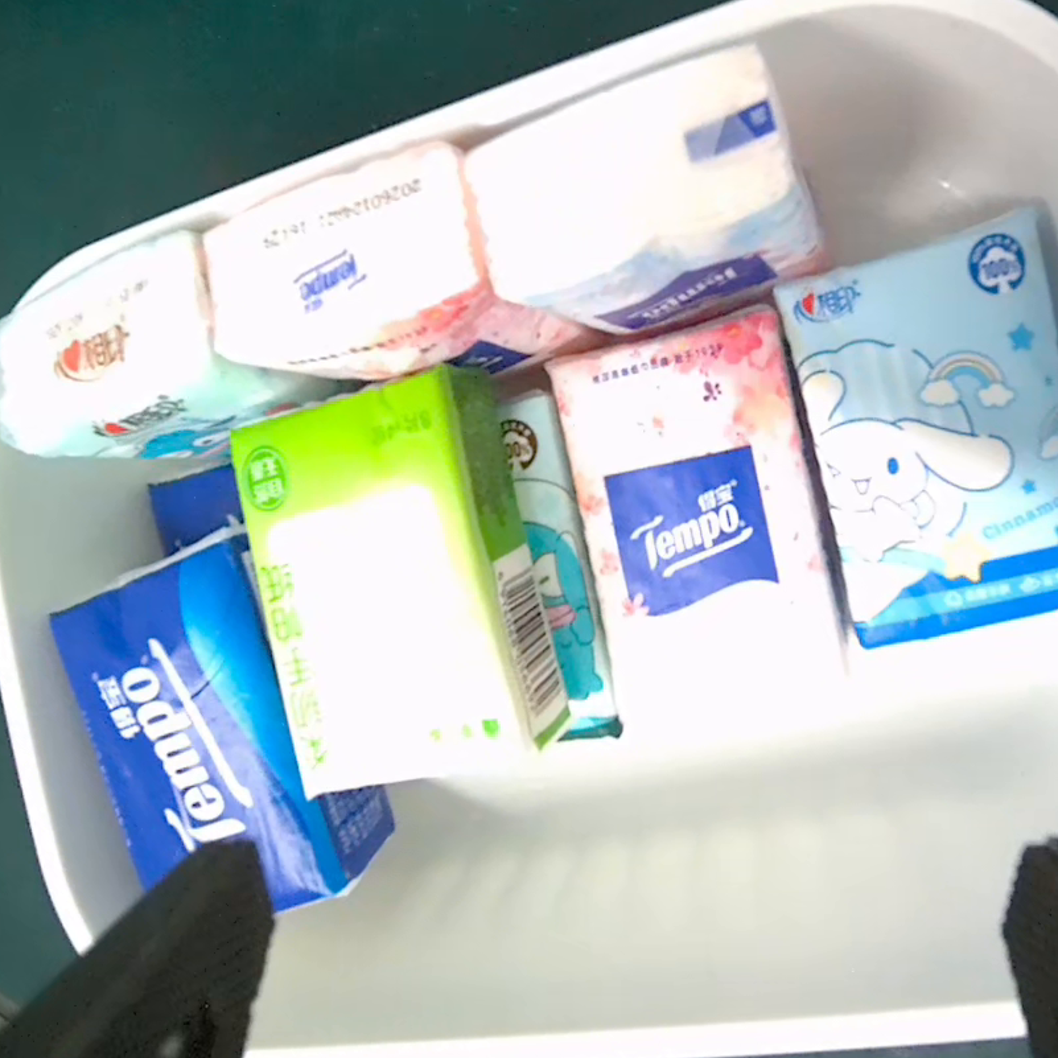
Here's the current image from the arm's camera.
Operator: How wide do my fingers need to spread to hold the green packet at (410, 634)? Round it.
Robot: I'd say 6cm.
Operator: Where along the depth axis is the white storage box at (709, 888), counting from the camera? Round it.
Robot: That's 20cm.
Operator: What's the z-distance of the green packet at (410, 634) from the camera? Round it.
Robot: Estimated at 18cm.
